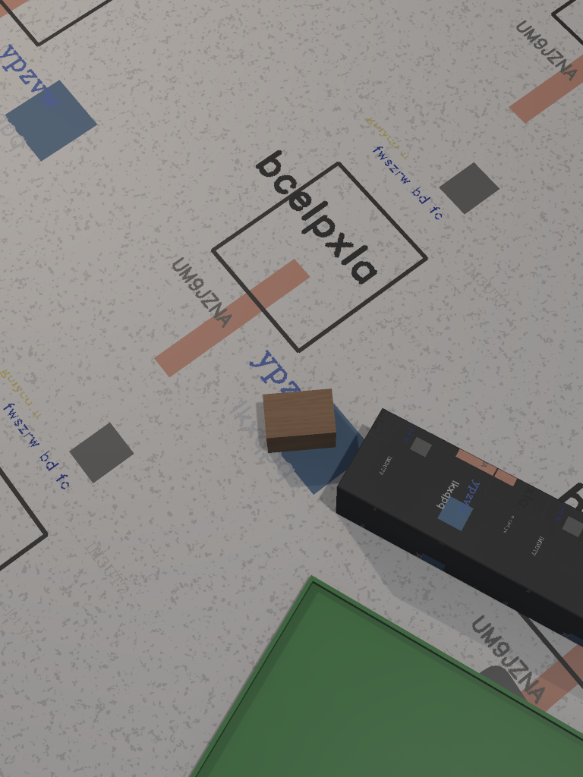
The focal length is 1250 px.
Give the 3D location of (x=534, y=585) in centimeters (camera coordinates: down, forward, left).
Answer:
(12.8, 81.4, -15.8)

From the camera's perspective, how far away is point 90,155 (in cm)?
101.7

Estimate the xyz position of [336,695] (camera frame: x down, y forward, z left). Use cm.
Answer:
(21.0, 85.6, -3.1)

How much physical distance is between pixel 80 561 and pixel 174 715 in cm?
12.9

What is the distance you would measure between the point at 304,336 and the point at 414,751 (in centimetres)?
31.5

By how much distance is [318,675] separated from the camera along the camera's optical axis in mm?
861

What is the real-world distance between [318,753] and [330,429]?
0.223 m

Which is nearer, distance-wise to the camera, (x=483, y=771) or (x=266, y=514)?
(x=483, y=771)

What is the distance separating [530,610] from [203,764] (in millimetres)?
245

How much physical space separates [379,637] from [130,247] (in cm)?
36.0

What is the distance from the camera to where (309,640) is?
0.869m

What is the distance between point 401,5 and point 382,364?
0.330 m

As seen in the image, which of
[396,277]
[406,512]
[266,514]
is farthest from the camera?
[396,277]

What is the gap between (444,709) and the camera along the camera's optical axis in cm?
85.1

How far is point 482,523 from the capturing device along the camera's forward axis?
82.9 centimetres

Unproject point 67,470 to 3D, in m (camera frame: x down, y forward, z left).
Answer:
(0.060, 0.922, 0.165)

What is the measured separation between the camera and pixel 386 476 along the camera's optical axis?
843 mm

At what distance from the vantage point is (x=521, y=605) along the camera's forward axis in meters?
0.856

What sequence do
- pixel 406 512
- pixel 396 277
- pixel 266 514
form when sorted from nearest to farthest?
1. pixel 406 512
2. pixel 266 514
3. pixel 396 277

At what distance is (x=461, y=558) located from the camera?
833mm

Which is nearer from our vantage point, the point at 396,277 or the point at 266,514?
the point at 266,514

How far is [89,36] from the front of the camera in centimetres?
105.9
